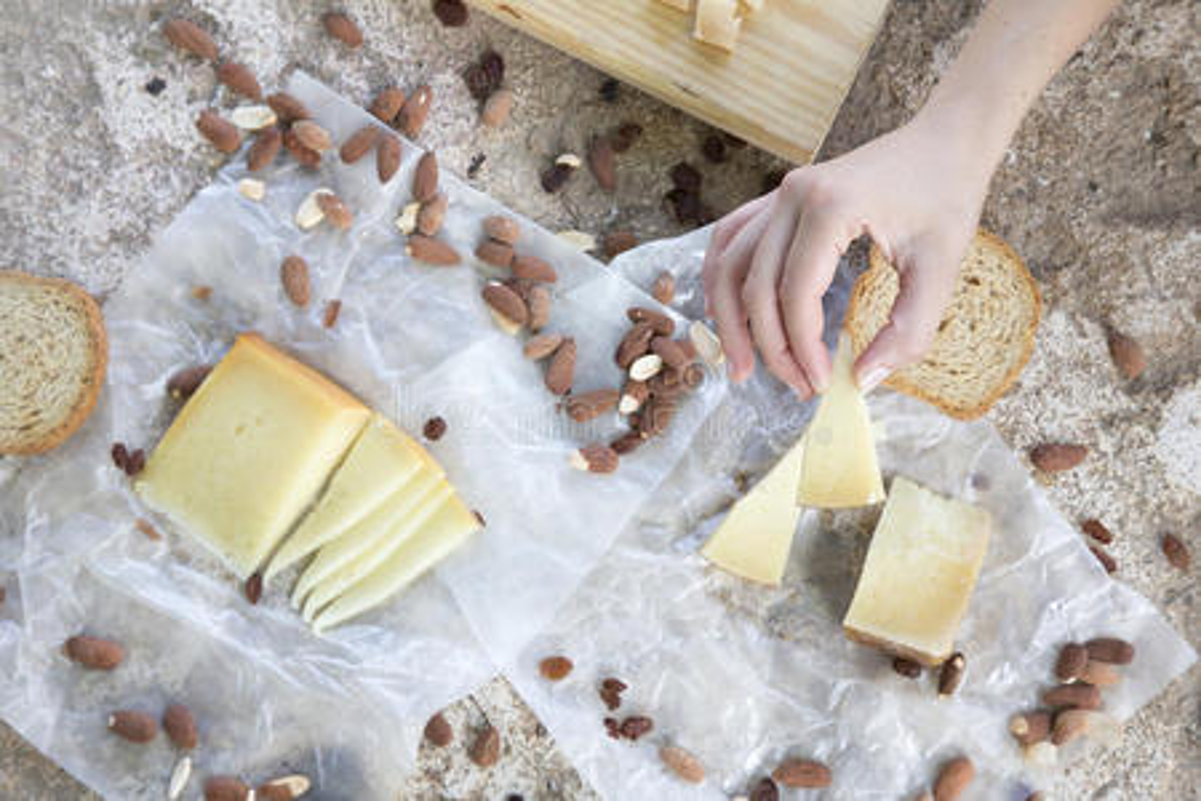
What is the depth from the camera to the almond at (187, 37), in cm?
71.7
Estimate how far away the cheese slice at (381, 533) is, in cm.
70.3
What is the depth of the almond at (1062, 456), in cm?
73.4
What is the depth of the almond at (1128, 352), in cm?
74.4
